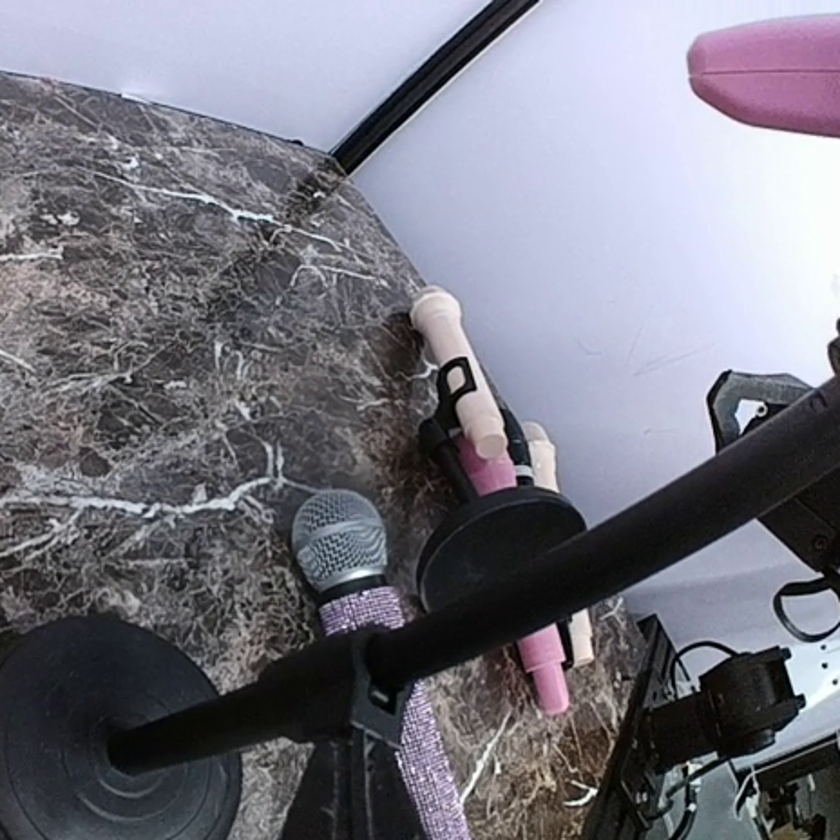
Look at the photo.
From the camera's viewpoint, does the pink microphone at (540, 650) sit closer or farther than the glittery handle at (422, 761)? farther
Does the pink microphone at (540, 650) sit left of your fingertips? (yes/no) no
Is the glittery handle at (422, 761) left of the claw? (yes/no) no
